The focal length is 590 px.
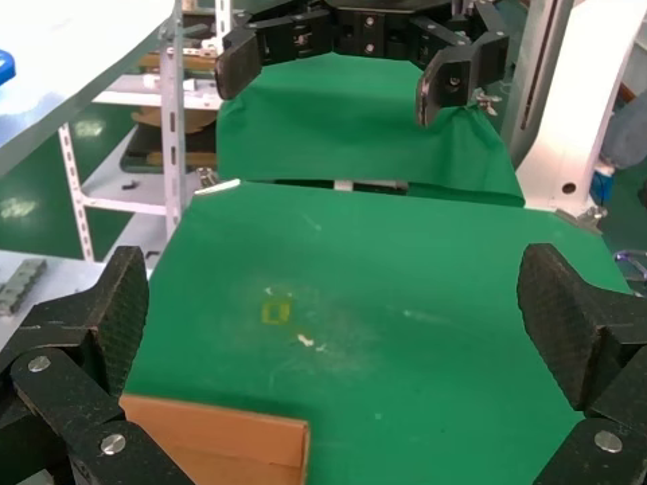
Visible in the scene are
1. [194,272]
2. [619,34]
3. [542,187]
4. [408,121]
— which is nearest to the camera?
[194,272]

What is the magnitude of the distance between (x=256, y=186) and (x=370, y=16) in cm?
60.6

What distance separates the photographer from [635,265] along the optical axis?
222.0cm

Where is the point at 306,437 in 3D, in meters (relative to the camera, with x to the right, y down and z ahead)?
(-0.015, 0.161, 0.489)

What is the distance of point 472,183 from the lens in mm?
1413

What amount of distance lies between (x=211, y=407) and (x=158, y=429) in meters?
0.057

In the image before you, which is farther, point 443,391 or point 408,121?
point 408,121

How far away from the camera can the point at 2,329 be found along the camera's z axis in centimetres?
77.3

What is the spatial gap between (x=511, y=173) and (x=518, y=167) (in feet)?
2.210

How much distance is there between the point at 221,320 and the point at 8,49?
352 millimetres

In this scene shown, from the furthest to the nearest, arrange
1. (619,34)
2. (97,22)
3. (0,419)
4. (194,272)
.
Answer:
1. (619,34)
2. (194,272)
3. (97,22)
4. (0,419)

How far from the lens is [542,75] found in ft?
6.019

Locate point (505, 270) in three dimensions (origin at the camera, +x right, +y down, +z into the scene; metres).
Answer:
(0.237, 0.037, 0.785)

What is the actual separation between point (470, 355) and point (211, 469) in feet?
0.999

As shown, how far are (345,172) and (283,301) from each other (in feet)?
2.646

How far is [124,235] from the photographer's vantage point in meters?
2.049

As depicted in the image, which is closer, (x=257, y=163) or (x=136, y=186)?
(x=257, y=163)

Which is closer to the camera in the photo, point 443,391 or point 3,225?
point 443,391

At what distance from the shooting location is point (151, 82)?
1537 millimetres

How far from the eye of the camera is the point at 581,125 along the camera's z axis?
6.163 feet

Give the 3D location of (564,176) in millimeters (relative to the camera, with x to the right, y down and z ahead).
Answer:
(799, -222, 1990)

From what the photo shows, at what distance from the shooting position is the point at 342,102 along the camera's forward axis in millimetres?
1360

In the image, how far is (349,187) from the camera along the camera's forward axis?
148.4 cm
